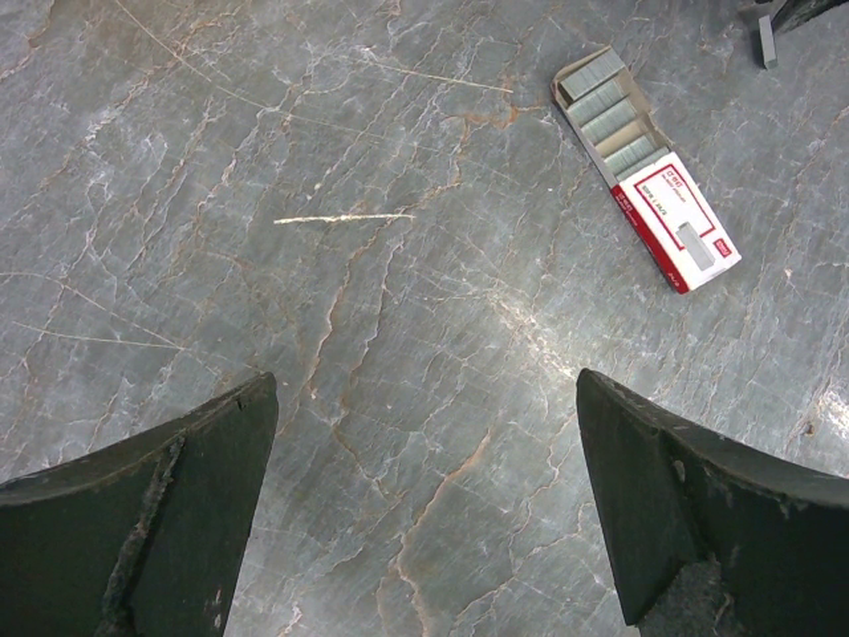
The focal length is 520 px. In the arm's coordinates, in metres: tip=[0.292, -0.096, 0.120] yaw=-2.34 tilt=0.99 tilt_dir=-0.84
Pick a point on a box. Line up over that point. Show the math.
Box: at (600, 98)
Spot straight below the gripper: (401, 384)
Error right in the image ≈ 0.109 m
Error up in the image ≈ 0.157 m
Image right, in the arm's axes = (cos(yaw), sin(yaw)) = (cos(-2.34), sin(-2.34)) = (-0.696, -0.718)
Image up, in the arm's axes = (-sin(yaw), cos(yaw)) = (0.718, -0.696)
Move = error right * image right + error up * image up = 0.109 * (-0.696, -0.718) + 0.157 * (0.718, -0.696) = (0.037, -0.188) m
Target = tip + move = (0.292, -0.096) + (0.037, -0.188) = (0.329, -0.284) m
Length of the move = sqrt(0.037^2 + (-0.188)^2) = 0.192 m
Lined up before the move (within 0.02 m)? 0.192 >= 0.02, so no
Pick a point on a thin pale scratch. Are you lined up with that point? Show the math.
Thin pale scratch: at (342, 218)
Spot straight below the gripper: (401, 384)
Error right in the image ≈ -0.030 m
Error up in the image ≈ 0.083 m
Image right, in the arm's axes = (cos(yaw), sin(yaw)) = (cos(-2.34), sin(-2.34)) = (-0.696, -0.718)
Image up, in the arm's axes = (-sin(yaw), cos(yaw)) = (0.718, -0.696)
Move = error right * image right + error up * image up = -0.030 * (-0.696, -0.718) + 0.083 * (0.718, -0.696) = (0.080, -0.036) m
Target = tip + move = (0.292, -0.096) + (0.080, -0.036) = (0.372, -0.132) m
Length of the move = sqrt(0.080^2 + (-0.036)^2) = 0.088 m
Lined up (within 0.02 m)? 0.088 >= 0.02, so no
